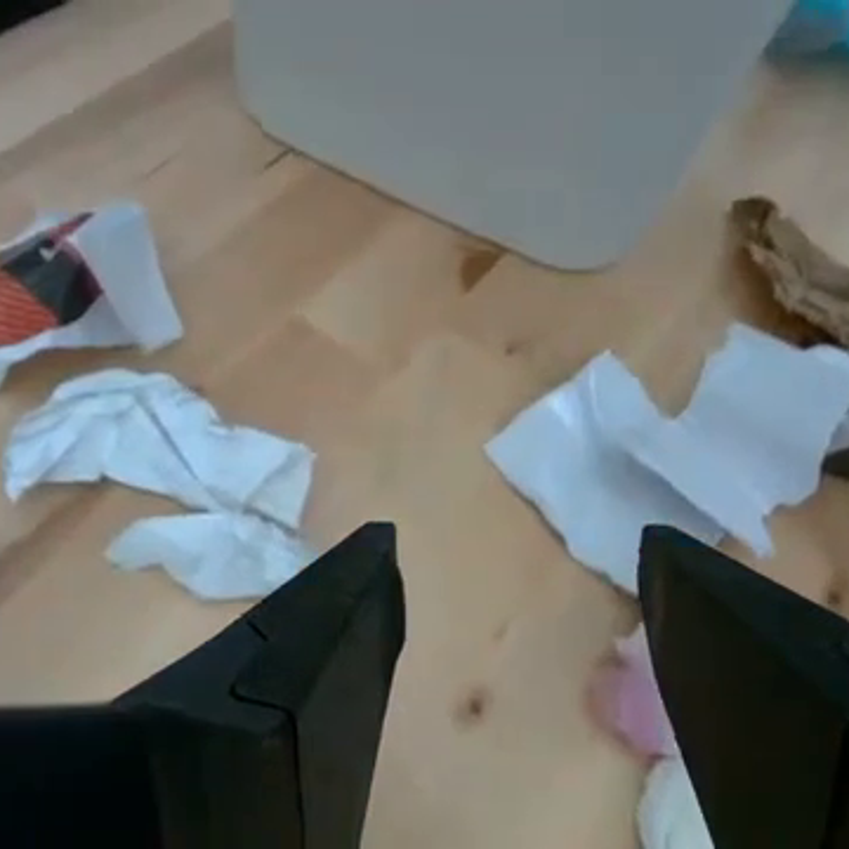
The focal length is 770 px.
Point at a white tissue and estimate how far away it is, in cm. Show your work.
Position in the image: (227, 553)
Opposite edges: (209, 515), (209, 600)
Apparent size = 600 - 515 = 85 px
Physical size ~ 2.6 cm
Distance from the camera = focal length * physical size / apparent size = 770 * 2.6 / 85 = 23.6 cm
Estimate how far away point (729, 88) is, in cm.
24.7
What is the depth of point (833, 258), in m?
0.366
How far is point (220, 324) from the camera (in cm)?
28.1
